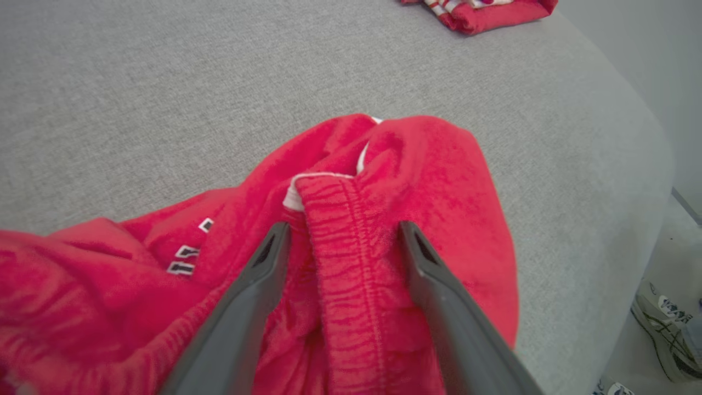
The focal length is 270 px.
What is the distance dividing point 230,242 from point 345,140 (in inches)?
2.48

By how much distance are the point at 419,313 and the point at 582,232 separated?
0.19 m

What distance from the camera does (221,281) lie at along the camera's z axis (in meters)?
0.10

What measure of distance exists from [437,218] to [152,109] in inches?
5.80

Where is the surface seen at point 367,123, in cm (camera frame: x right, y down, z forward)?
(0.8, -3.1, 12.5)

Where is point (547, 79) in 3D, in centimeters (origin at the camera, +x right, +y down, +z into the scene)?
(19.7, -11.2, 26.2)

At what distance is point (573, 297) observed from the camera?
178 millimetres

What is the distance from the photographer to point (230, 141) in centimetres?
13.8

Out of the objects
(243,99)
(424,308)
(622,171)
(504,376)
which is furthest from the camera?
(622,171)

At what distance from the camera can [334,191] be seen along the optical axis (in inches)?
3.53

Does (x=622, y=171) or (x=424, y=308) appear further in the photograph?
(x=622, y=171)

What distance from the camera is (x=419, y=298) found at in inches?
3.15

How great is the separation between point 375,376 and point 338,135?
9.1 centimetres

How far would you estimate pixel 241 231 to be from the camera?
0.10 metres

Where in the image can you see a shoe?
[658, 323]

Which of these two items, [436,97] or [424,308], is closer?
[424,308]

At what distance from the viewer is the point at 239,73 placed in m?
0.16

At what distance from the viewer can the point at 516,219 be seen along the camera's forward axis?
178mm
